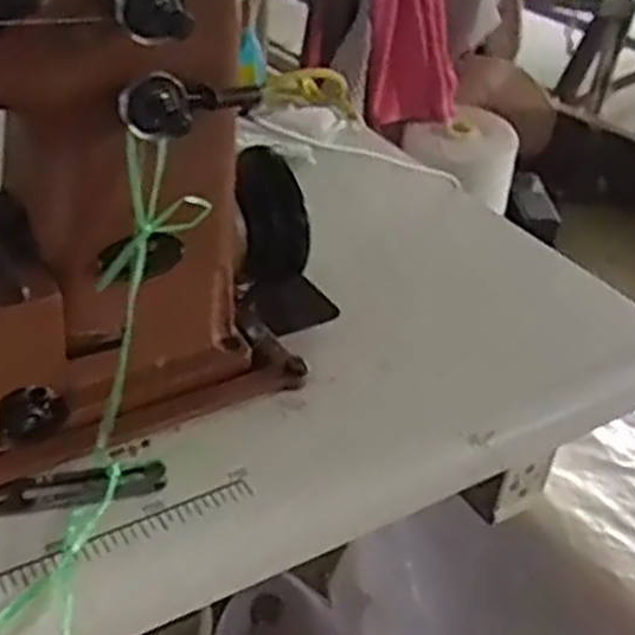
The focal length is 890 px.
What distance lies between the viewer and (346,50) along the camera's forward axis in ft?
3.965

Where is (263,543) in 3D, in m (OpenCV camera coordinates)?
(-0.028, 0.117, 0.465)

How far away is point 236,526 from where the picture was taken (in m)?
0.466

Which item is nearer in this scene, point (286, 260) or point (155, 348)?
point (155, 348)

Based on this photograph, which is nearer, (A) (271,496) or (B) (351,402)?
(A) (271,496)

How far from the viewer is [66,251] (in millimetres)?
469

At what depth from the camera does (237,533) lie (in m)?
0.463

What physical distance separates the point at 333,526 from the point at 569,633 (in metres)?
0.349

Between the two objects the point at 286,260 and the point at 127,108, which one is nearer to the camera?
the point at 127,108

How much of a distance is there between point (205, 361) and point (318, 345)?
0.250 ft

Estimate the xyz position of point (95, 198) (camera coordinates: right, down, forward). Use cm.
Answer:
(-11.4, -6.1, 45.2)

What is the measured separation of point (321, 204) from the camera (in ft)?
2.655

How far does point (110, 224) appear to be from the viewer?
45.9cm

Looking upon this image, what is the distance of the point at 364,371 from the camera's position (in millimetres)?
558

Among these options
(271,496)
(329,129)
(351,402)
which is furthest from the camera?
(329,129)

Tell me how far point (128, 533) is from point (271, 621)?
59.4 centimetres

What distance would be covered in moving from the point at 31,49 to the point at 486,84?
1127mm

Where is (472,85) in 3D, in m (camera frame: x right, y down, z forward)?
(0.247, -0.371, 1.437)

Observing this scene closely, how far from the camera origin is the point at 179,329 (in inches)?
20.66

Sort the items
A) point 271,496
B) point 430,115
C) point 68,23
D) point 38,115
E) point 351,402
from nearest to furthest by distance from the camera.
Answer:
point 68,23, point 38,115, point 271,496, point 351,402, point 430,115

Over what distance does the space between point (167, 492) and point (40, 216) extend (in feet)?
0.526

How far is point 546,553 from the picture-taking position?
0.748m

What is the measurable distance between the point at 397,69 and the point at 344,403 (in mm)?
795
